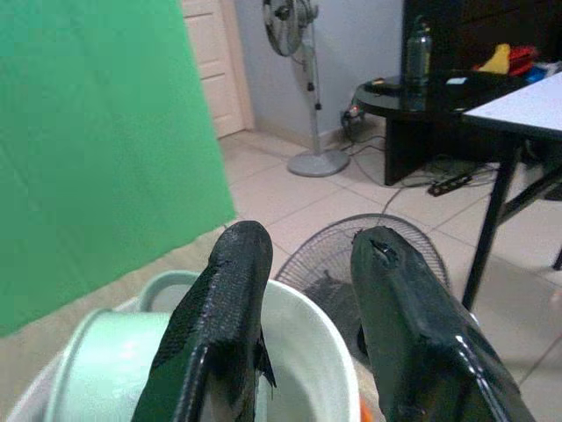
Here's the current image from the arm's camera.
<question>Checking: how far is the pale green dish @ (x=101, y=360) from my camera right now? A rough figure will do.</question>
<answer>16 cm</answer>
<question>Tell me the distance from the camera to the spot at pixel (x=151, y=268). A rough figure will do.</question>
<answer>36 cm</answer>
<question>From this vantage point, how far off is the spot at pixel (x=503, y=206)? A rough figure will do.</question>
<answer>65 cm</answer>
<question>Based on this photo, what's the distance between the pale green dish @ (x=101, y=360) and the spot at pixel (x=319, y=258)? A rough figure will do.</question>
<answer>55 cm</answer>
<question>what is distance of the spot at pixel (x=152, y=226) to the camera
A rough figure will do.</question>
<answer>35 cm</answer>
<question>Where along the depth axis is the spot at pixel (x=144, y=44), counting from the camera? A rough figure will do.</question>
<answer>29 cm</answer>
<question>Depth of the spot at pixel (x=5, y=219) from the viewer? A rough figure will do.</question>
<answer>28 cm</answer>
